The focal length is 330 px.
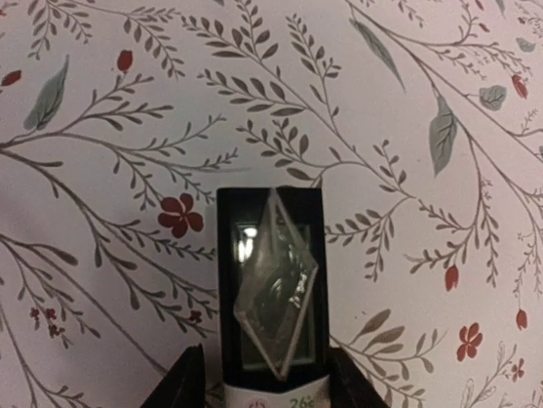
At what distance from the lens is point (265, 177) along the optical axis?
11.2 centimetres

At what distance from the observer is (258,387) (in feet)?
0.234

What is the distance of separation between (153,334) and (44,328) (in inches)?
1.53

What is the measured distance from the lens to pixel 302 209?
0.082m

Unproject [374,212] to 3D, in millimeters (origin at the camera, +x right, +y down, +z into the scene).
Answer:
(38, 3, 119)

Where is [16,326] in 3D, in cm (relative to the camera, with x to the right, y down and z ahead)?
(-8.7, 4.3, 8.6)

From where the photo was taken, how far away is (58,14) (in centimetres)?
10.7

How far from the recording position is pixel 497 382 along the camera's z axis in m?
0.118

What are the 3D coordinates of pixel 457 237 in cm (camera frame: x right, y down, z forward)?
(7.8, 1.5, 12.5)

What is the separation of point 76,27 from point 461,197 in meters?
0.179

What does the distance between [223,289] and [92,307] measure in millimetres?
51

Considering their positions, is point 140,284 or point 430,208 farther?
point 430,208

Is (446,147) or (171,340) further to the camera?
(446,147)

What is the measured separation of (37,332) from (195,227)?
0.220 feet

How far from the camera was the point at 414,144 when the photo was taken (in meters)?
0.128

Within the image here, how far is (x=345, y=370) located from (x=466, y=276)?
0.078m

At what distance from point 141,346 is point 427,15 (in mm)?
202

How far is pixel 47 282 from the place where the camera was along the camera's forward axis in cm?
9.1

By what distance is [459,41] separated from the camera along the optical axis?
0.489ft

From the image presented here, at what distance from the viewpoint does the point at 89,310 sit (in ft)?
0.305

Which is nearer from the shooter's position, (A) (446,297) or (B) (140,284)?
(B) (140,284)
